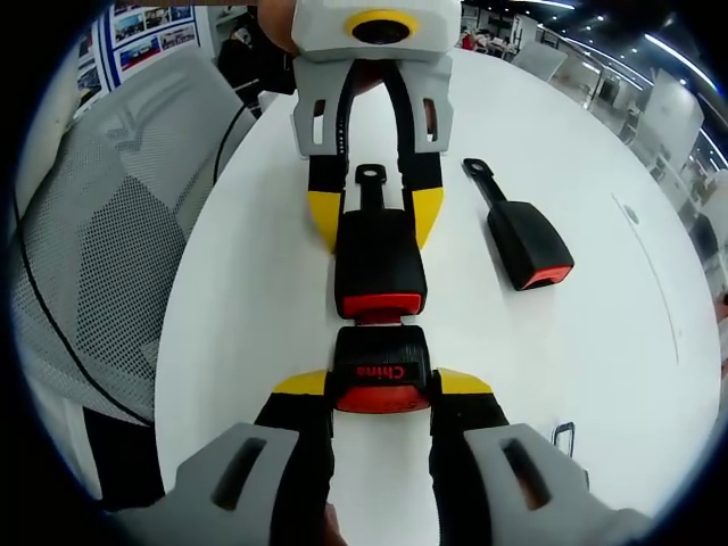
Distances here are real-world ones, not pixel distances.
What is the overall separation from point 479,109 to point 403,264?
0.402 metres

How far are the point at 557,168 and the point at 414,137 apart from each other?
0.287m

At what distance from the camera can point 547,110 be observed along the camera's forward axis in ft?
1.361

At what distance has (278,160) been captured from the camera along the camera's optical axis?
0.245 meters

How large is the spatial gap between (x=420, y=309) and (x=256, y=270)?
122 mm

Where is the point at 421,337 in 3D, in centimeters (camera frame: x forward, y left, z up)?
(12.2, -2.6, -3.4)

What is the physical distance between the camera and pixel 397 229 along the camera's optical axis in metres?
0.149

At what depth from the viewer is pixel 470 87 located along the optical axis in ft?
1.415

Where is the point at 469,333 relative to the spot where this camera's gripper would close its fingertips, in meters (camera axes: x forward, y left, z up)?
(0.017, -0.058, 0.023)

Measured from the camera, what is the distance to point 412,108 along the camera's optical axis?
0.378ft

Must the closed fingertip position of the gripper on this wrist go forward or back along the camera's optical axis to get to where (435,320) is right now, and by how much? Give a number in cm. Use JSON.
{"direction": "forward", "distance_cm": 2.2}

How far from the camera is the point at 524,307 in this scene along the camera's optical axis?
150 millimetres

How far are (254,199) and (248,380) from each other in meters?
0.167

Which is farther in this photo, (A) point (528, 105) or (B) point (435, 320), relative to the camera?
(A) point (528, 105)

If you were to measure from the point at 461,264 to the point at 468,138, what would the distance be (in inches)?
8.33

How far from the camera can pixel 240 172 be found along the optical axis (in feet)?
0.781

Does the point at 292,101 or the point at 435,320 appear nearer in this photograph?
the point at 435,320

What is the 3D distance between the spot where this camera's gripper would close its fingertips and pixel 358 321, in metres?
0.037

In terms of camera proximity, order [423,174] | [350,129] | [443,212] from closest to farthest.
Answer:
[423,174] < [443,212] < [350,129]

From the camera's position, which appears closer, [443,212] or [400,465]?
[400,465]

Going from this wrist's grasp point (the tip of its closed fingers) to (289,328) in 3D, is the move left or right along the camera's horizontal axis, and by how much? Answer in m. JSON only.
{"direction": "left", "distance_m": 0.057}

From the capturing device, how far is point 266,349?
13.8cm

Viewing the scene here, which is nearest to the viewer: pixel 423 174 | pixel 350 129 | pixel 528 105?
pixel 423 174

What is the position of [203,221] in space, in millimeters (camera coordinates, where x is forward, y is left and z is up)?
(199, 172, 52)

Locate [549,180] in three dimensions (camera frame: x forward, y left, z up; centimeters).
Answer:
(23.4, -23.1, 12.0)

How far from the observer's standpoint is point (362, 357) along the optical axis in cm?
11.4

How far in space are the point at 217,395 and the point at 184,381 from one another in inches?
1.31
